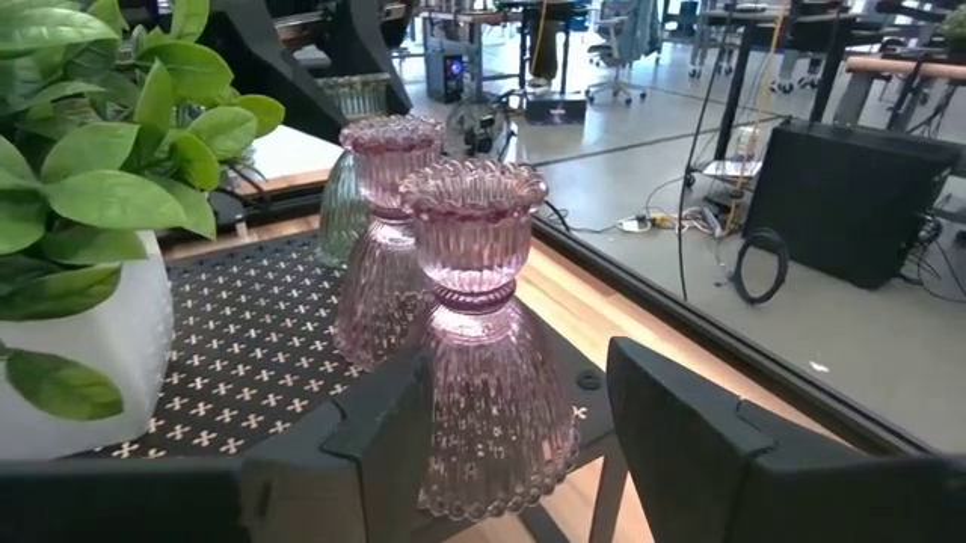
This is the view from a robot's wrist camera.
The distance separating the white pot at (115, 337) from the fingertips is 5.0 inches.
